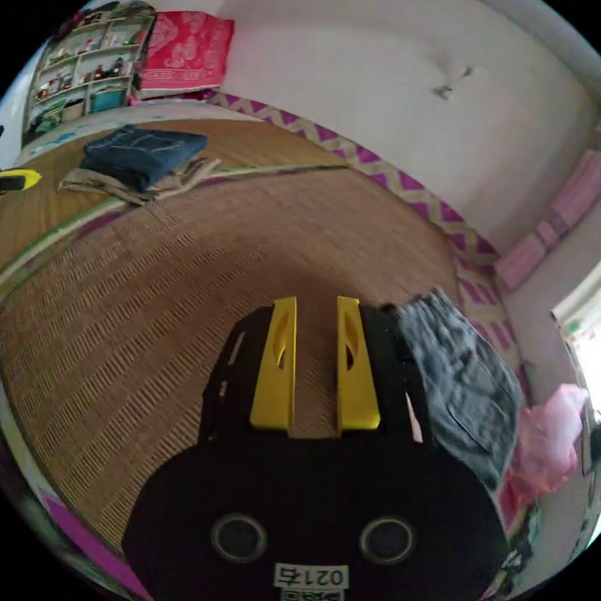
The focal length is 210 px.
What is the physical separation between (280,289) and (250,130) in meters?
1.496

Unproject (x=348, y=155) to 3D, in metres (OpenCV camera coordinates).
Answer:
(0.412, -1.326, 1.608)

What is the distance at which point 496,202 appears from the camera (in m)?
1.140

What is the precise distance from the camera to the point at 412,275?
2.441 feet

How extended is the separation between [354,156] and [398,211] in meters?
0.805

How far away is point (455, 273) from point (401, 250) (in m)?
0.483

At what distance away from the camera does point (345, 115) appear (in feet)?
4.628

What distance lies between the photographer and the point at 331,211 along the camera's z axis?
80.5 centimetres

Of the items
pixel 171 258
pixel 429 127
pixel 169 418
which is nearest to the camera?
pixel 169 418

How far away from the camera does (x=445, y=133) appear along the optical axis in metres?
1.092

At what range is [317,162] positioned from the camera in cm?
121.9

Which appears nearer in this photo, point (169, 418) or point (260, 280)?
point (169, 418)

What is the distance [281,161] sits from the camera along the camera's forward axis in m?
0.972

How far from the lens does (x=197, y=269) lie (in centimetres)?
40.2

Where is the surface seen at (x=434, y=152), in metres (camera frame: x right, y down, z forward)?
(1.071, -1.228, 1.229)

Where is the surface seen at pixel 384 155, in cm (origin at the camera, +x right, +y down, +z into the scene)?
(69.6, -126.6, 146.4)

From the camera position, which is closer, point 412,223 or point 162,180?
point 162,180

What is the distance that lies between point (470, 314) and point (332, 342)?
0.804 m

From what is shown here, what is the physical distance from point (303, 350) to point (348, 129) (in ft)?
6.572

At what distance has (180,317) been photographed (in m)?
0.330

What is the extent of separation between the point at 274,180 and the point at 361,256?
484 mm

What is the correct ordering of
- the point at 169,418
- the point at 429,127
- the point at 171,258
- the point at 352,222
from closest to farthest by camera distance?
the point at 169,418 → the point at 171,258 → the point at 352,222 → the point at 429,127

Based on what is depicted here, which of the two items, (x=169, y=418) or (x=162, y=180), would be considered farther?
(x=162, y=180)
